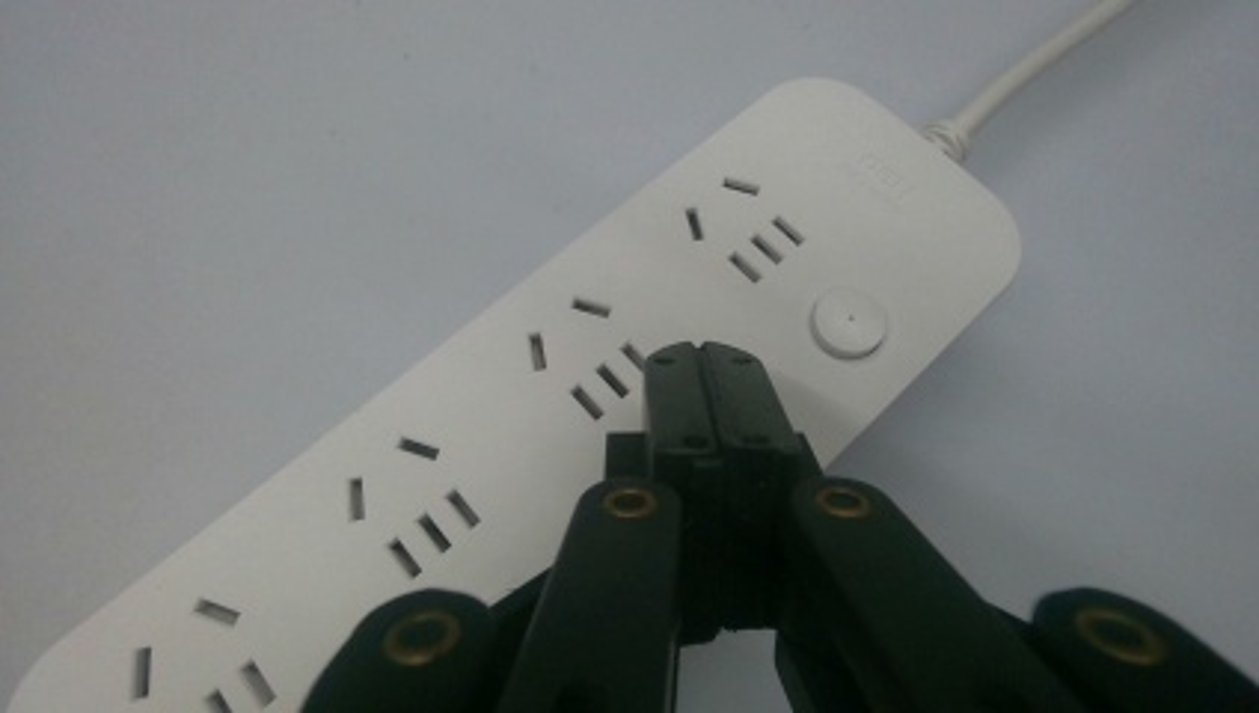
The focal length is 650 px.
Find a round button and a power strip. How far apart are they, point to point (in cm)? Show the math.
Round button: at (850, 319), depth ~ 12.4 cm
Power strip: at (815, 248), depth ~ 13.1 cm
Difference in the image plane ~ 1.6 cm
Depth difference = 13.1 - 12.4 = 0.7 cm
Distance = sqrt(difference in the image plane**2 + depth difference**2) = sqrt(1.6**2 + 0.7**2) = 1.7 cm
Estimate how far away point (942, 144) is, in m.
0.150
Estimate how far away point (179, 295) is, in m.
0.162
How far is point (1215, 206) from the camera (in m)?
0.171
